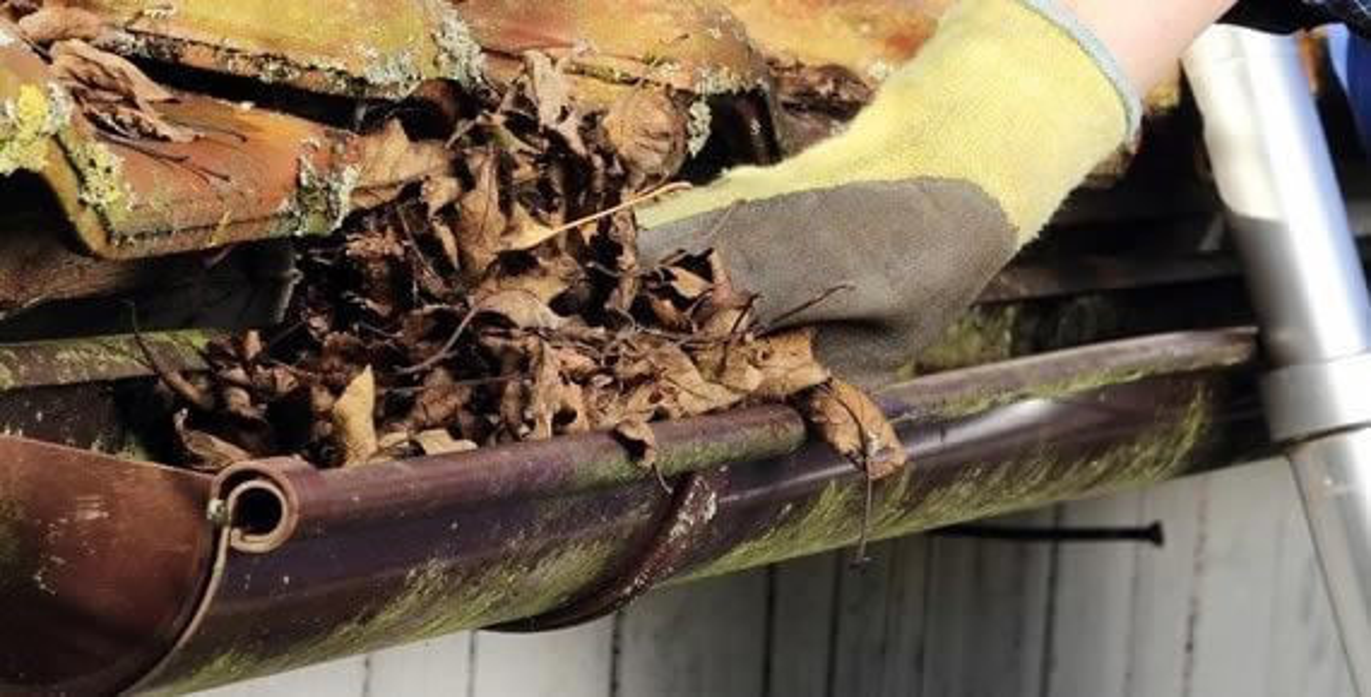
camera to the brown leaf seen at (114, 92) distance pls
About 205.2 cm
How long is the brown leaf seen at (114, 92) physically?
About 9.0 cm
